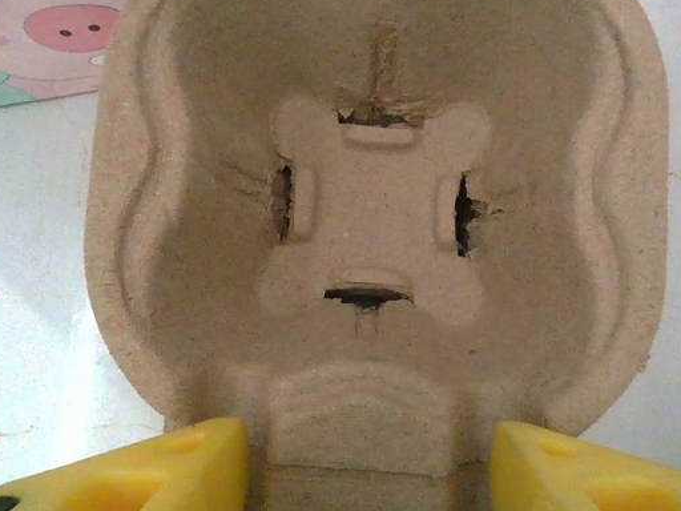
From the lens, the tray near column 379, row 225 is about 13 centimeters away.
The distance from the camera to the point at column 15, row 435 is 17 centimeters.
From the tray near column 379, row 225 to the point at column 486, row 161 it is 3 centimeters.
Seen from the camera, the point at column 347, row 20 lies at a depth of 11 centimeters.
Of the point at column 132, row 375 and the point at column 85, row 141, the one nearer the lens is the point at column 132, row 375.
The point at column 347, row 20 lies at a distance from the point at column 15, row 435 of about 17 centimeters.
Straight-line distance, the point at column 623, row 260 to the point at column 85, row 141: 17 centimeters.
